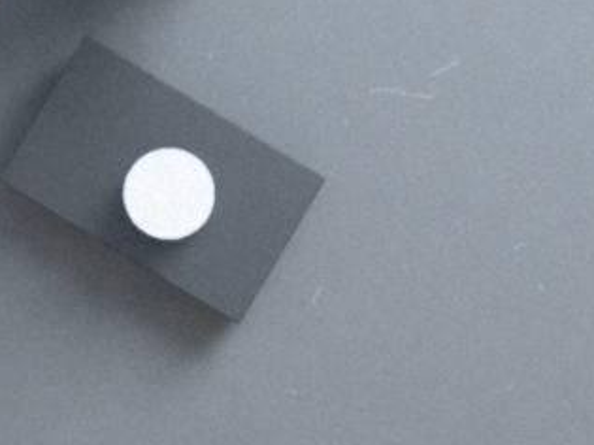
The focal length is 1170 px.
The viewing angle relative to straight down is 6 deg.
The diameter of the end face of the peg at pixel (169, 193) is 3 cm.
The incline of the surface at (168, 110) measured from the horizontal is 0 deg.
